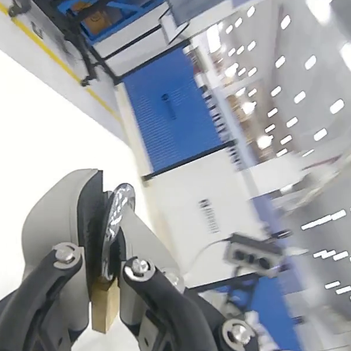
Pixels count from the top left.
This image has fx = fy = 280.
Query: The boxy brass lock near (106, 305) from the surface at (266, 228), distance, in centimetres? Roughly is fine. Number only.
Result: 359
Query: Is the surface at (123, 178) farther from the camera than the boxy brass lock near (106, 305), or is it the other way around?
Result: surface at (123, 178)
Query: In terms of distance to the camera, which is greater: the surface at (111, 51) or the surface at (101, 297)?
Result: surface at (111, 51)
Query: Which is more close to camera, the surface at (266, 228) or the surface at (11, 4)?
Result: surface at (11, 4)
Query: How distant is the surface at (151, 106) from the surface at (101, 297), in centimetres? Roughly is fine. Number only.
Result: 400
Query: the camera and the surface at (137, 141) less than 820 centimetres apart?
Result: Yes
Query: What is the distance between the camera and the surface at (151, 106), in centimetres? Roughly is fine. Number only.
Result: 397
